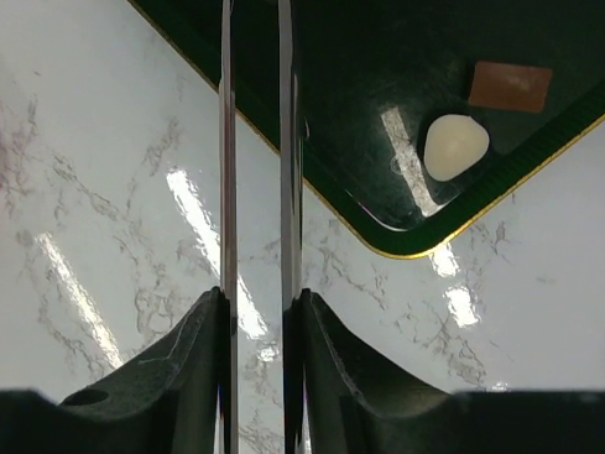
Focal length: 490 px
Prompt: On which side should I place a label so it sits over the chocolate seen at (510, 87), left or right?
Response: right

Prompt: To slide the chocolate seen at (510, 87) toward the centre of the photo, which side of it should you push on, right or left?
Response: right

